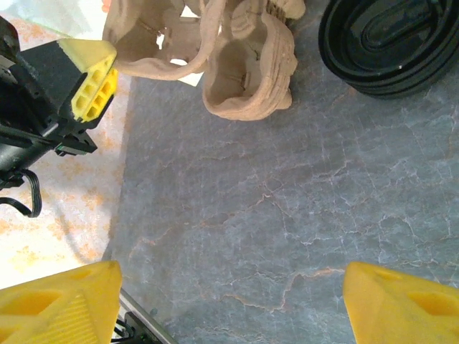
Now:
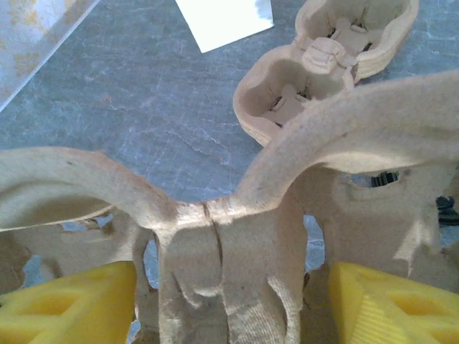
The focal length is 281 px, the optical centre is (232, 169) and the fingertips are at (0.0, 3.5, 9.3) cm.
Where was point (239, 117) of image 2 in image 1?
[213, 111]
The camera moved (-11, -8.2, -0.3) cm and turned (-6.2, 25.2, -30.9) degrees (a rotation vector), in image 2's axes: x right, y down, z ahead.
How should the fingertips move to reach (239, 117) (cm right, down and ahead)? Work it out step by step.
Match in image 1: (213, 111)
Lens distortion: small
Corrected for the turn = (213, 111) rotated by (6.2, -25.2, 30.9) degrees = (129, 34)
Shift in x = 129 − 239 = -110 px
Pixels from centre = 129 − 232 = -103 px
Depth = (focal length × move right − pixels from centre × move ahead) / shift = (281 × (-11) − (-103) × (-0.3)) / (-110) = (-3091 − 30.9) / (-110) = -3121.9 / (-110) = 28.4 cm
Right of the camera = (x − centre x) × depth / focal length = (239 − 232) × 28.4 / 281 = 0.7 cm
Down from the camera = (y − centre y) × depth / focal length = (117 − 169) × 28.4 / 281 = -5.3 cm
Offset = (right, down, depth) − fingertips = (0.7, -5.3, 28.4) − (0.0, 3.5, 9.3) = (0.7, -8.8, 19.1) cm
Would closing now pinch that exact spot? no
